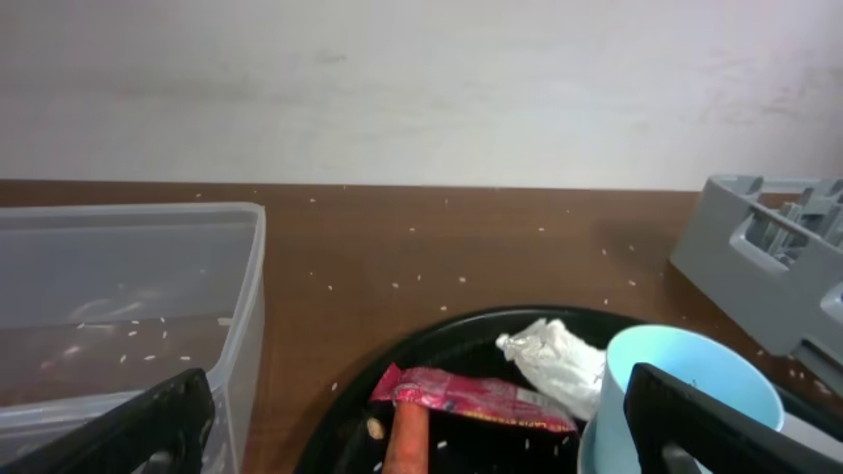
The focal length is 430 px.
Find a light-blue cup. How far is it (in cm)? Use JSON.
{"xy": [672, 348], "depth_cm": 23.5}
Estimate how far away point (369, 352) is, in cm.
33.8
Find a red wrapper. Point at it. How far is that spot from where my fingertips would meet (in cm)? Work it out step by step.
Where the fingertips would meet: pixel (418, 389), depth ≈ 9.5 cm
Red wrapper: pixel (484, 399), depth ≈ 26.4 cm
Forward = object depth - fingertip depth = 26.4 - 9.5 = 16.9 cm
Right of the fingertips ≈ 3.9 cm
Down from the fingertips ≈ 6.6 cm
Straight-line distance = √(forward² + right² + down²) = √(16.9² + 3.9² + 6.6²) = 18.6 cm
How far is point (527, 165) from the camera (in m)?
0.637
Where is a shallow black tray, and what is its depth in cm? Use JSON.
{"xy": [455, 348], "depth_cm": 33.7}
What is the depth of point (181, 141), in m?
0.568
